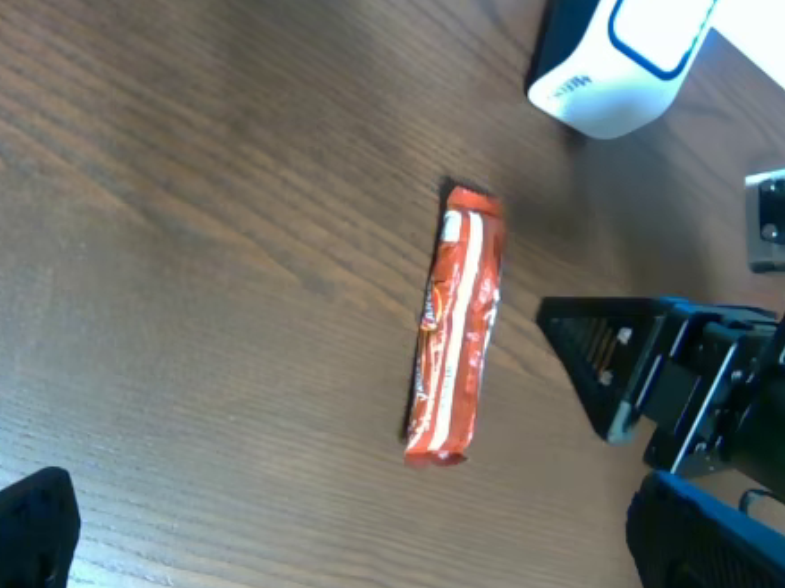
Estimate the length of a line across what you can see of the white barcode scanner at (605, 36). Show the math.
Physical size ≈ 9.8 cm
Edge pixels: (550, 17), (689, 67)
Size in the image = √((689 - 550)² + (67 - 17)²) = 148 px
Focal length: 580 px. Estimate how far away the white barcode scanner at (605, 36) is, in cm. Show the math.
Depth = focal length · physical size / size in the image = 580 · 9.8 / 148 = 38.4 cm
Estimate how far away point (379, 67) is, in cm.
36.0
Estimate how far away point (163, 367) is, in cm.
30.5
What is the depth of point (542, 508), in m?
0.413
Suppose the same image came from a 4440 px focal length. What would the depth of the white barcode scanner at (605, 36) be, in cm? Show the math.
Depth = focal length · physical size / size in the image = 4440 · 9.8 / 148 = 294.0 cm
